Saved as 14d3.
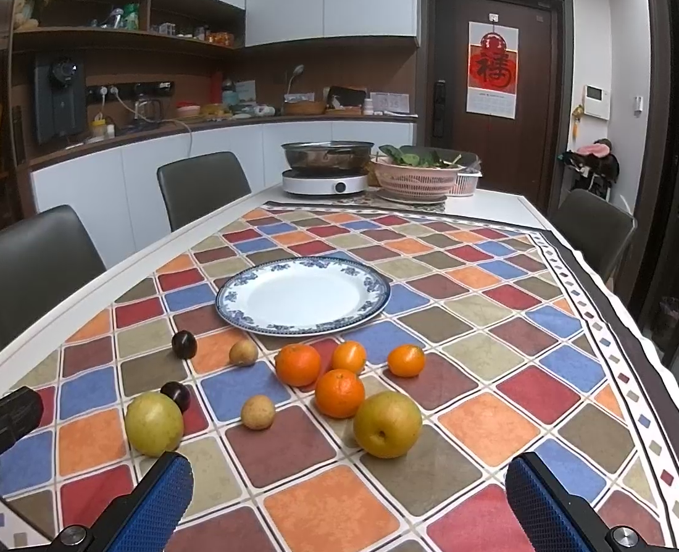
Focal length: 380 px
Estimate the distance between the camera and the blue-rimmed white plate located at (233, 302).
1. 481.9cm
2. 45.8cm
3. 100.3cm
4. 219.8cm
2.
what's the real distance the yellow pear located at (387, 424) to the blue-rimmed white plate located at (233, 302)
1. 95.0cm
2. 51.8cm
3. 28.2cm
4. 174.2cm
3.
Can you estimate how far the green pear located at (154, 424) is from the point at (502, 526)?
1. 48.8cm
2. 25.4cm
2.
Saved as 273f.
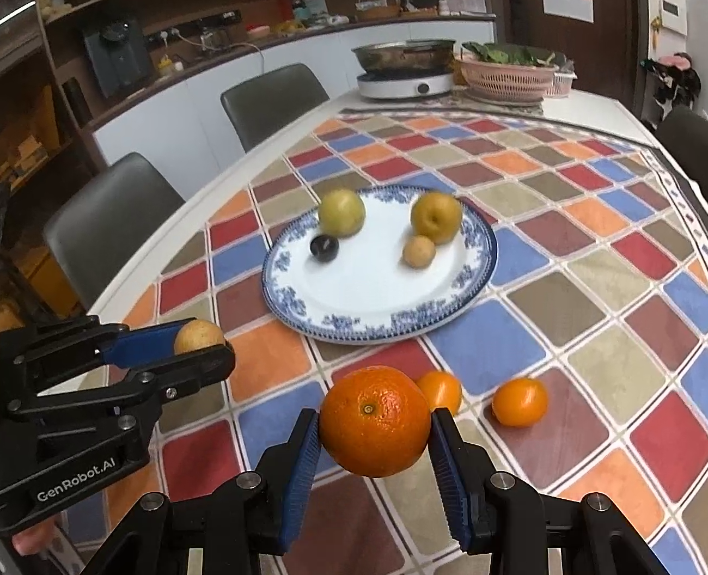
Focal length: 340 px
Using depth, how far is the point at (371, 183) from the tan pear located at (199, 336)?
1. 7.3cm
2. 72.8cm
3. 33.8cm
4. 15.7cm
3.
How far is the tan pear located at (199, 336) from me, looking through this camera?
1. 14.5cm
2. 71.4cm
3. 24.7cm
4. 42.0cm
1.
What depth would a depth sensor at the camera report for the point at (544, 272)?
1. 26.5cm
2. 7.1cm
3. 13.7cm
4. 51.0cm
1.
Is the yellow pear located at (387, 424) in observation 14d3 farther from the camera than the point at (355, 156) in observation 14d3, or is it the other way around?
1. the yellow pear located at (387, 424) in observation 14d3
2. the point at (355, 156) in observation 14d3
2.
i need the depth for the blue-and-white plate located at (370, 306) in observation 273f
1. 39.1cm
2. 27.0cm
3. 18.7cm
2.
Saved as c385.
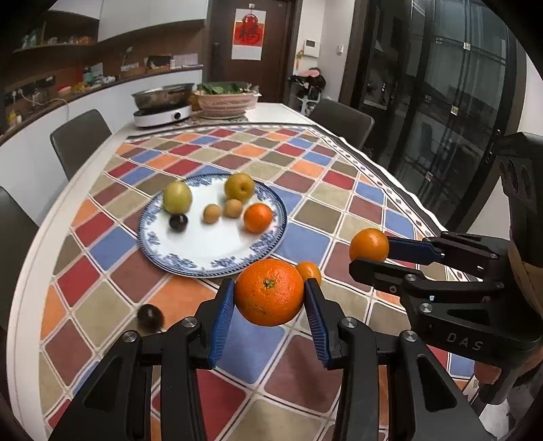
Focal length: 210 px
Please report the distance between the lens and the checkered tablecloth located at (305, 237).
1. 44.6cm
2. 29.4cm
2.
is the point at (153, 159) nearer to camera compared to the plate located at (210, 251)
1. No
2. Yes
1.
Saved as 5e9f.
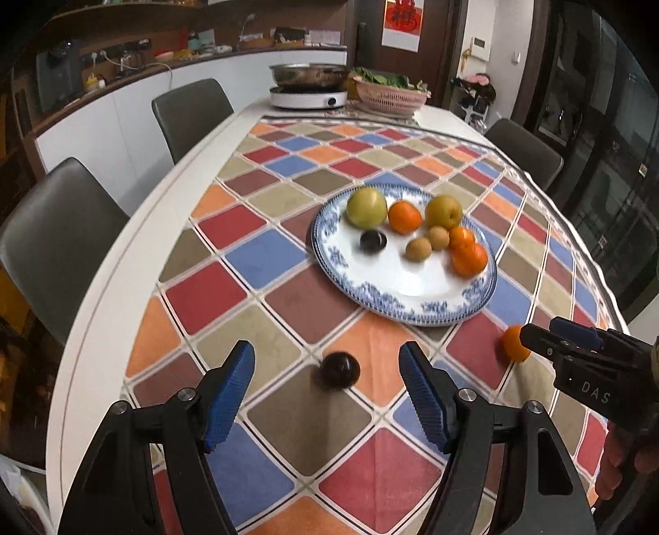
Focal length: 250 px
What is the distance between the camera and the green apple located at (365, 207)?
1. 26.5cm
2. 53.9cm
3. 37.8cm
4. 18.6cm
1.
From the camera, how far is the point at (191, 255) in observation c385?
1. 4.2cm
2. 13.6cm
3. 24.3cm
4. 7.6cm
3.
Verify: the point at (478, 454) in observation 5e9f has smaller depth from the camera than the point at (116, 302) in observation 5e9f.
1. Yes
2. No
1.
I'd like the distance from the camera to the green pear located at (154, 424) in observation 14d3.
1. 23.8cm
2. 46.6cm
1.
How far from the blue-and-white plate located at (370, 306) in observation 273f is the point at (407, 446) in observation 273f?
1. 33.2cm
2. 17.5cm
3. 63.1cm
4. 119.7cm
2.
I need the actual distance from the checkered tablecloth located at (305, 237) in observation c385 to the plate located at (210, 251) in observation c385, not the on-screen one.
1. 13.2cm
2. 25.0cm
1.
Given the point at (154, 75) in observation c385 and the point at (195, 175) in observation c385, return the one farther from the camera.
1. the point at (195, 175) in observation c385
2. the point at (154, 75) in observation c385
2.
